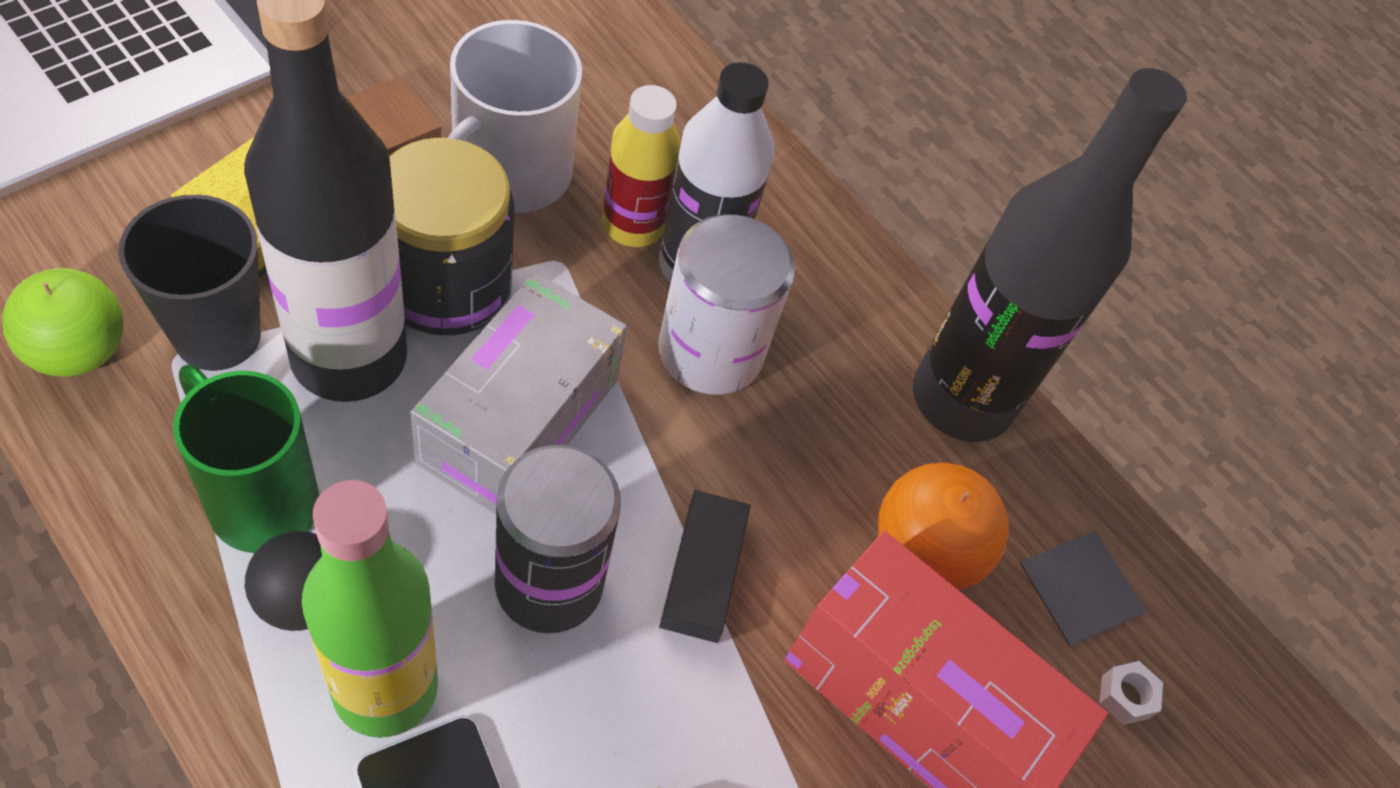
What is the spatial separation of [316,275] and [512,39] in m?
0.27

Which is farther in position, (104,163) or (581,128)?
(581,128)

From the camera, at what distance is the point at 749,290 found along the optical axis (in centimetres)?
77.6

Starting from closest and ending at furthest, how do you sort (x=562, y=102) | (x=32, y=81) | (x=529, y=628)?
1. (x=529, y=628)
2. (x=562, y=102)
3. (x=32, y=81)

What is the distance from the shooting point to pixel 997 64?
2458mm

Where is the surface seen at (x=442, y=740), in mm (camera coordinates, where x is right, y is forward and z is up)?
(-144, 709, -194)

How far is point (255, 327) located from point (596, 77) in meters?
0.35

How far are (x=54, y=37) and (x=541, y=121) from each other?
14.99 inches

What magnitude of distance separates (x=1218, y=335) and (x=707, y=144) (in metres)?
1.66

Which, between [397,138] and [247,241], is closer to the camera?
[247,241]

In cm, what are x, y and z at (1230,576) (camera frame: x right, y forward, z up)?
(81.4, 194.3, -28.0)

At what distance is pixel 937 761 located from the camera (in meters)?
0.71

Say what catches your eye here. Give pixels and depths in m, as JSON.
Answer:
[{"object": "block", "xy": [395, 114], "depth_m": 0.920}, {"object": "mug", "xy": [241, 439], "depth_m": 0.760}]

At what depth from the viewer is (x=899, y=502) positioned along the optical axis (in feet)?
2.54

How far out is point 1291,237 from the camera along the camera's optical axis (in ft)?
7.66

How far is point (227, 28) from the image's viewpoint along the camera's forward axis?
0.95 m

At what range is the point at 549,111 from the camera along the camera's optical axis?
0.84m

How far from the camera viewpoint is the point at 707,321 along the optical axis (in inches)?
31.06
